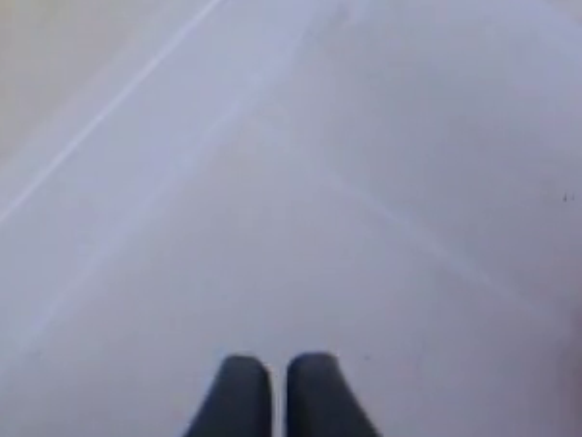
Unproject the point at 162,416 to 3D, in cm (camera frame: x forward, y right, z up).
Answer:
(25.5, -3.4, -5.2)

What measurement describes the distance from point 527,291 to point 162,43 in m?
0.125

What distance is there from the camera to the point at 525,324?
267mm

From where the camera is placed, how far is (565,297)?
271 mm

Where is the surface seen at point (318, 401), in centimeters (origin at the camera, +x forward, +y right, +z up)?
(10.4, 0.3, -2.0)

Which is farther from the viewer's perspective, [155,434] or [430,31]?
[430,31]

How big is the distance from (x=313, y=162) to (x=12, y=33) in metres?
0.108

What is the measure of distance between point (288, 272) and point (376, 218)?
0.031m

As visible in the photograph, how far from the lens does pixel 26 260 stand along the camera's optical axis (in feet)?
0.834

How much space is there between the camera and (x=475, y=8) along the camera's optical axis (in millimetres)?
316

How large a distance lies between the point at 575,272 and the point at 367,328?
0.063m

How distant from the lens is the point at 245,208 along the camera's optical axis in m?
0.281

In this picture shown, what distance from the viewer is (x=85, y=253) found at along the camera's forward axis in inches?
10.74

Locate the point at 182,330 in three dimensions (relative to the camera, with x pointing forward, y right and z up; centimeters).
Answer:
(26.5, -3.0, -3.1)

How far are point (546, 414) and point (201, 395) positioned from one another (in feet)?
0.301

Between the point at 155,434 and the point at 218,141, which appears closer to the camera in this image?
the point at 155,434

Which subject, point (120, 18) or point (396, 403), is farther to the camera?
point (120, 18)

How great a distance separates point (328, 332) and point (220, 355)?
0.100 ft

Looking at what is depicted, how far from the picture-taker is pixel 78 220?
0.258m

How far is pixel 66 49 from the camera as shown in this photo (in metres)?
0.304

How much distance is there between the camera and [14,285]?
0.259m
